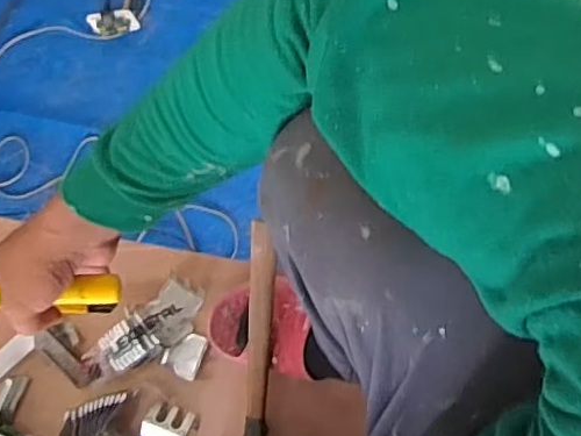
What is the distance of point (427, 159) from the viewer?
0.25 m

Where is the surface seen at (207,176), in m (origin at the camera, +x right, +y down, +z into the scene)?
(-0.051, -0.026, 0.414)

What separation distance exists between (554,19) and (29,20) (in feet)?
5.44

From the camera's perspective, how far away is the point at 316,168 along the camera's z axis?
0.31m

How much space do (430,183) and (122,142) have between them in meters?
0.23

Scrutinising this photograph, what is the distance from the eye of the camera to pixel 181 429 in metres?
0.79

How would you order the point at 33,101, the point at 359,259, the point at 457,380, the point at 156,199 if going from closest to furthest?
1. the point at 359,259
2. the point at 457,380
3. the point at 156,199
4. the point at 33,101

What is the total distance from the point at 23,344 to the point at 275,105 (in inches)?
26.04

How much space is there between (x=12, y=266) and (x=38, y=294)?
2.8 cm

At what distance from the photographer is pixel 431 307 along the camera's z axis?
12.37 inches

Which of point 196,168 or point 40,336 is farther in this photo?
point 40,336

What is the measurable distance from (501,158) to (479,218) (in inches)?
0.88

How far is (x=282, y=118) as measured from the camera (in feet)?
1.14

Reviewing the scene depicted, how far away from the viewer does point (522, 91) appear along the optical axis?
0.23 meters

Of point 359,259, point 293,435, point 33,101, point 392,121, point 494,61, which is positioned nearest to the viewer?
point 494,61

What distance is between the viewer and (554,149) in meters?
0.21

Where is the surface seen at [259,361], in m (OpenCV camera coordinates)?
(-0.035, 0.161, 0.747)

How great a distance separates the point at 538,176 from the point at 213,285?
0.66 metres

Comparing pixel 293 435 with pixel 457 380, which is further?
pixel 293 435

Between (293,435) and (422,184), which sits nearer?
(422,184)

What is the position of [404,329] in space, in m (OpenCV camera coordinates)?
(0.056, 0.055, 0.324)

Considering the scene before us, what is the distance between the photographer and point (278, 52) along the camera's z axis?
12.52 inches

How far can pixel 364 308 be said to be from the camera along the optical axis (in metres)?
0.32
